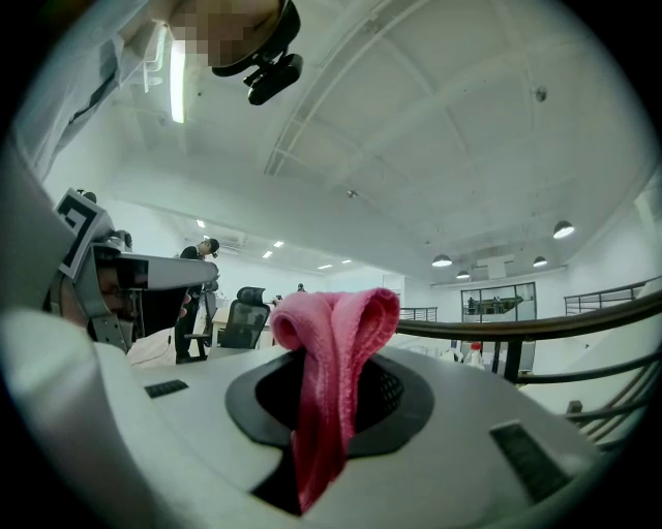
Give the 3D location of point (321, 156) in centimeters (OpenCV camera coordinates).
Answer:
(-20.6, -189.0, 250.4)

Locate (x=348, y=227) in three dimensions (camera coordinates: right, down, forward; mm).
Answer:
(376, -810, 3722)

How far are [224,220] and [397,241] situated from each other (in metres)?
4.591

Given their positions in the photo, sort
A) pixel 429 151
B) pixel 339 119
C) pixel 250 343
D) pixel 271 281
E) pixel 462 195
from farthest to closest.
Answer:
1. pixel 271 281
2. pixel 462 195
3. pixel 429 151
4. pixel 339 119
5. pixel 250 343

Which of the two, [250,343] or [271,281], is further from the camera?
[271,281]

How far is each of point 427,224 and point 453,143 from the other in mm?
2730

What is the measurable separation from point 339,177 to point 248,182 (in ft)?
5.781

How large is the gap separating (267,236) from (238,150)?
5.535ft

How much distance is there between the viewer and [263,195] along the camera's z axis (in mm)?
2682

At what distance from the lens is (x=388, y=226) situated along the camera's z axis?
4476 millimetres

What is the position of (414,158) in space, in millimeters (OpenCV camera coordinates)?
(1478, -1860, 2338)

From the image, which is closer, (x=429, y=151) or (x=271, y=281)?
(x=429, y=151)

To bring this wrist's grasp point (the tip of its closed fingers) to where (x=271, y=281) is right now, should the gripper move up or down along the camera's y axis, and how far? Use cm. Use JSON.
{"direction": "down", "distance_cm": 80.2}

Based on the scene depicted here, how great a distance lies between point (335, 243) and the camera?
139.83 inches

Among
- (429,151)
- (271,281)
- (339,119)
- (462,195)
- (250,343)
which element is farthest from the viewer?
(271,281)

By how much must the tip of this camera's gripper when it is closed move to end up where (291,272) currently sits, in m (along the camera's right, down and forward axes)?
(-1.731, 0.416, 6.307)

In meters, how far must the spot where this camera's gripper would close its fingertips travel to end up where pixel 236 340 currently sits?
1.556

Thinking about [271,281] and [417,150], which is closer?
[417,150]

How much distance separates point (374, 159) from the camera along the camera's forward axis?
8.181 feet

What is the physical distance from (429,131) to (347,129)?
4.281 feet

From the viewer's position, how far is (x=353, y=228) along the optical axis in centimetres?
380.5

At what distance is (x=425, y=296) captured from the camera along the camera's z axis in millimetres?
6071

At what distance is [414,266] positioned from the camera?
5.307 m

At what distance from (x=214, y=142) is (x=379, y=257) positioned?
4562 millimetres

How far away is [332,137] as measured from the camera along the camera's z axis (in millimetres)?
2127

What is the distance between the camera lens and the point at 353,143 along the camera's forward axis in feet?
7.247

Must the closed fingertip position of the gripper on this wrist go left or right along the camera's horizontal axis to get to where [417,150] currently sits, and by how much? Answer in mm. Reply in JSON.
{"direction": "right", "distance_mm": 1463}
